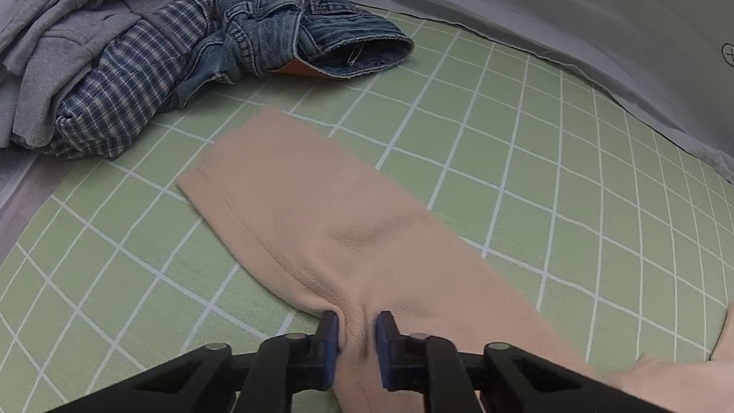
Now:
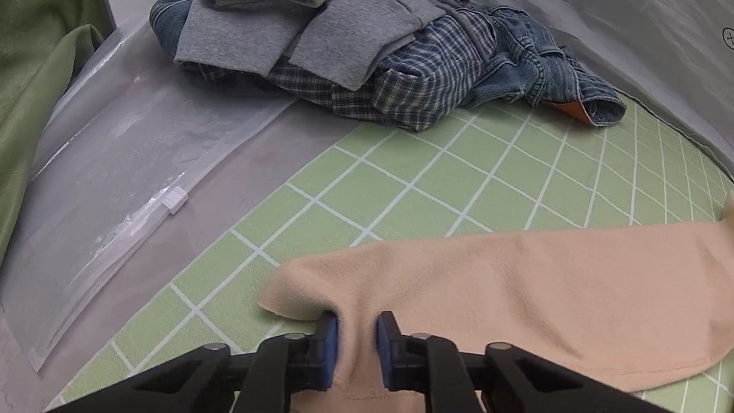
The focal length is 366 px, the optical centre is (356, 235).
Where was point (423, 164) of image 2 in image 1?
[106, 195]
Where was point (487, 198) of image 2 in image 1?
[149, 221]
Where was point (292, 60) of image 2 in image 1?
[13, 129]
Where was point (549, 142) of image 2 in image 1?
[267, 119]
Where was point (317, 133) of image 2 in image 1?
[45, 185]
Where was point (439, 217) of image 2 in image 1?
[99, 255]
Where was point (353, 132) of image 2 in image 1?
[68, 176]
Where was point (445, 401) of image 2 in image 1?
on the gripper
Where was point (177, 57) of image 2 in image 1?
out of view
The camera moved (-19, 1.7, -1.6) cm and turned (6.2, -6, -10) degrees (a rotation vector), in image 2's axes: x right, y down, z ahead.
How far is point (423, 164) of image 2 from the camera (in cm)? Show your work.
Same point in image 1: (106, 195)
Lens distortion: too large to triangulate
Depth by eye ≈ 24.4 cm
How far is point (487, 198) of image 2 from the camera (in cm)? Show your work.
Same point in image 1: (149, 221)
Lens distortion: too large to triangulate
Depth by eye ≈ 22.7 cm
